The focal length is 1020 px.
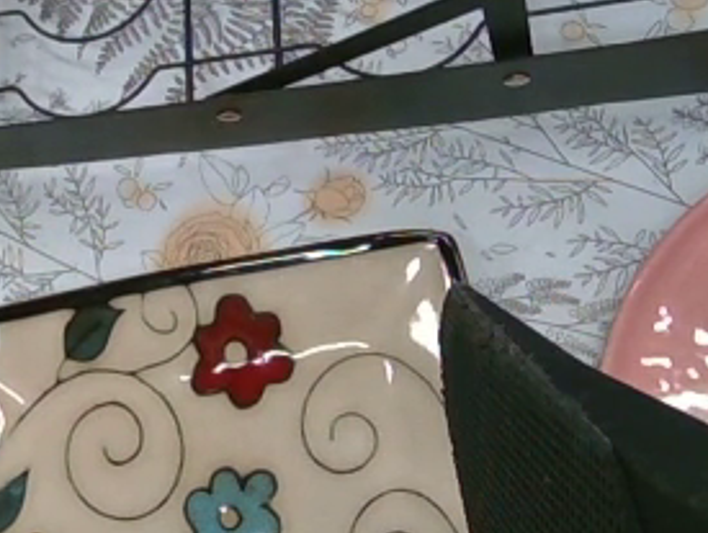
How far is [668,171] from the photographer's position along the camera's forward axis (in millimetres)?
364

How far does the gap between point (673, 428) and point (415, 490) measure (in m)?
0.26

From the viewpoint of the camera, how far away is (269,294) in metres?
0.37

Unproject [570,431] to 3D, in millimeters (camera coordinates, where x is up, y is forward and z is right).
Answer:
(-15, 96, 19)

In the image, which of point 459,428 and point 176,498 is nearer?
point 459,428

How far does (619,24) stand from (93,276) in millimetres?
222

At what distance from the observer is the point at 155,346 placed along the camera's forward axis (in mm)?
373

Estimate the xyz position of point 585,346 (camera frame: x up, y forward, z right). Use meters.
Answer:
(-0.026, 0.357, 0.077)

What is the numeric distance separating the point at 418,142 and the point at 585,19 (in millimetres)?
76

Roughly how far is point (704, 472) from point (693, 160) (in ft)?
0.97

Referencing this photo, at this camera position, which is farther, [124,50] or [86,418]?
[124,50]

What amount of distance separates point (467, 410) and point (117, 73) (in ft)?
1.02

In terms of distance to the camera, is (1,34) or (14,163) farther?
(1,34)

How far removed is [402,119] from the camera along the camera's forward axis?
1.191 ft

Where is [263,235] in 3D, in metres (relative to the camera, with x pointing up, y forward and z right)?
(0.012, 0.388, -0.035)

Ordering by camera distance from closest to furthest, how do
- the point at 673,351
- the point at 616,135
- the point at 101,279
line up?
the point at 673,351, the point at 616,135, the point at 101,279

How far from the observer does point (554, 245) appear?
36.6 cm

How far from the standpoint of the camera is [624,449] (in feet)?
0.29

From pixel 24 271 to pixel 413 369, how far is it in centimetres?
16.6

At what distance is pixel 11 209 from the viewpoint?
41.2cm

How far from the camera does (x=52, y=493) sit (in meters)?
0.37

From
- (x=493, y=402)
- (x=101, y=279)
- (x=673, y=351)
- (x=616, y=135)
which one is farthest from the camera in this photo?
(x=101, y=279)

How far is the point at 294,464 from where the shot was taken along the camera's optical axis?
35.7 cm
